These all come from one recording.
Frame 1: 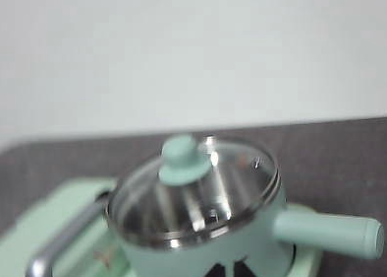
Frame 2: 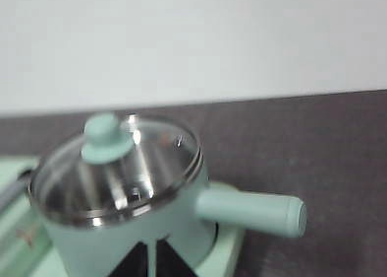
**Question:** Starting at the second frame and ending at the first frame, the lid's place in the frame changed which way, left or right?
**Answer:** right

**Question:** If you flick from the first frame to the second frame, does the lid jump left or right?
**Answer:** left

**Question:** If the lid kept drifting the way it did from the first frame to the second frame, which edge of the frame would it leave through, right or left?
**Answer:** left

